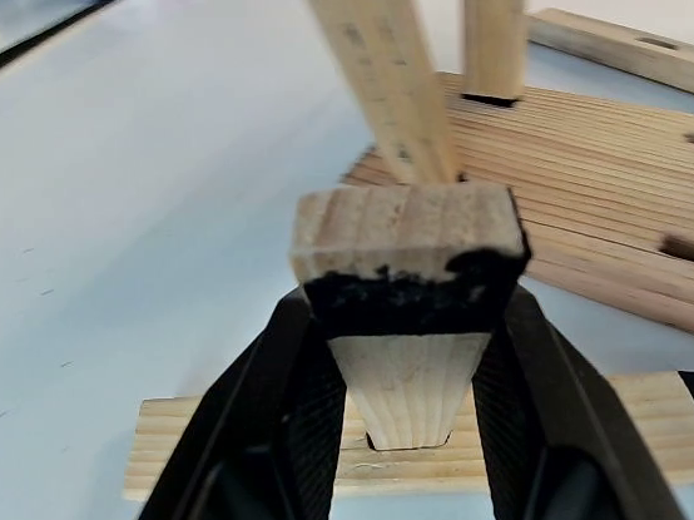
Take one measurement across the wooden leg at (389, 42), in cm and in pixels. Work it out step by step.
Physical size ≈ 3.2 cm
Endpoints: (340, 65), (419, 29)
Size in pixels = √((419 − 340)² + (65 − 29)²) = 87 px
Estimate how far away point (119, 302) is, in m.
0.199
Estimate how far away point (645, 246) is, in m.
0.167
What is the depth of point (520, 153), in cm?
21.3
